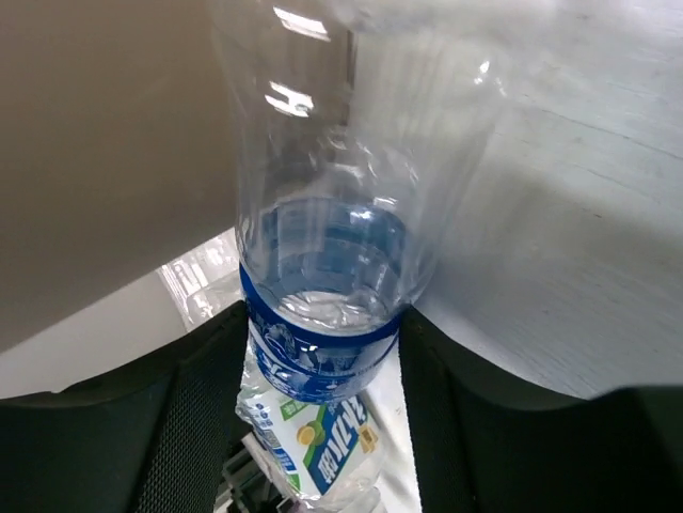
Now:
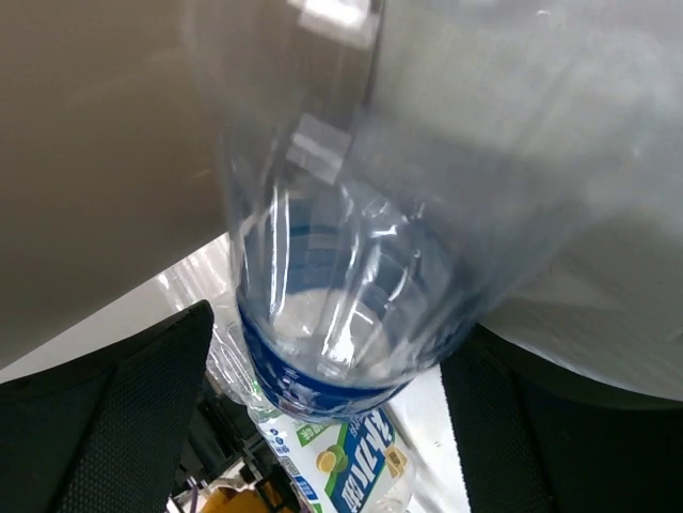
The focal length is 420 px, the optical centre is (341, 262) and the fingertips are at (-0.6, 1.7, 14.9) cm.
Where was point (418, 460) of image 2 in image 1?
[388, 440]
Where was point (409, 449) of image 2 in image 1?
[380, 430]
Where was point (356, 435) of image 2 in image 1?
[334, 413]
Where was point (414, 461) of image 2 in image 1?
[384, 441]
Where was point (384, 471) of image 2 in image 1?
[357, 447]
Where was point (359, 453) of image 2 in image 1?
[335, 429]
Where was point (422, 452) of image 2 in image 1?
[391, 433]
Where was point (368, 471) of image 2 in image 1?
[343, 446]
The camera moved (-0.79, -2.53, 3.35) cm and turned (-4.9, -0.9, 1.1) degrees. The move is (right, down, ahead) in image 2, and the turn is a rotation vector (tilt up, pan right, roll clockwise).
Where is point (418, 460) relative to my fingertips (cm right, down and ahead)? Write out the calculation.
Same point in image 1: (388, 440)
Lens distortion: small
Without the rotation = (388, 440) rotated by (4.9, 0.9, -1.1) degrees = (396, 398)
Shift in y = 398 - 460 = -62 px
Pixels from centre = 398 - 262 = 136 px
Depth = (focal length · move down - pixels from centre · move ahead) / shift = (420 · (-2.53) - 136 · 3.35) / (-62) = (-1062.6 - 455.6) / (-62) = -1518.2 / (-62) = 24.5 cm
Right of the camera = (x - centre x) · depth / focal length = (418 - 341) · 24.5 / 420 = 4.5 cm
Down from the camera = (y - centre y) · depth / focal length = (460 - 262) · 24.5 / 420 = 11.6 cm
Offset = (right, down, depth) - fingertips = (4.5, 11.6, 24.5) - (-0.6, 1.7, 14.9) = (5.1, 9.9, 9.6) cm
Would the fingertips close on that exact spot? no
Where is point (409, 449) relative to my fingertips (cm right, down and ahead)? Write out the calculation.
Same point in image 1: (380, 430)
Lens distortion: small
Without the rotation = (380, 430) rotated by (4.9, 0.9, -1.1) degrees = (388, 389)
Shift in y = 389 - 449 = -60 px
Pixels from centre = 389 - 262 = 127 px
Depth = (focal length · move down - pixels from centre · move ahead) / shift = (420 · (-2.53) - 127 · 3.35) / (-60) = (-1062.6 - 425.45) / (-60) = -1488.05 / (-60) = 24.8 cm
Right of the camera = (x - centre x) · depth / focal length = (409 - 341) · 24.8 / 420 = 4.0 cm
Down from the camera = (y - centre y) · depth / focal length = (449 - 262) · 24.8 / 420 = 11.0 cm
Offset = (right, down, depth) - fingertips = (4.0, 11.0, 24.8) - (-0.6, 1.7, 14.9) = (4.6, 9.3, 9.9) cm
Would the fingertips close on that exact spot? no
